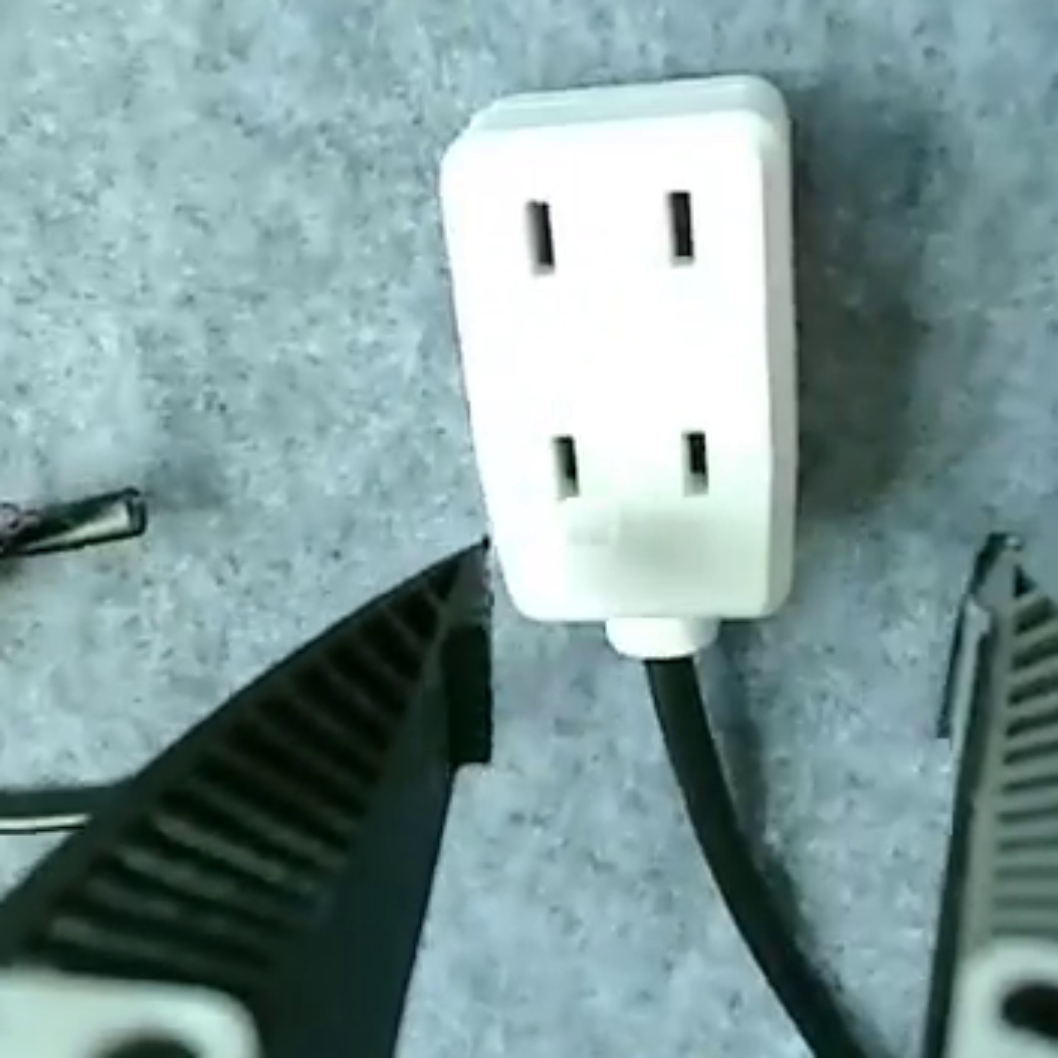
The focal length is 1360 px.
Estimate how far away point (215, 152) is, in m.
0.14
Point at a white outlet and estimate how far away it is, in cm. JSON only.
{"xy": [619, 357], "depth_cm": 12.2}
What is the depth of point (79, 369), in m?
0.16
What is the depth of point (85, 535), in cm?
16.0
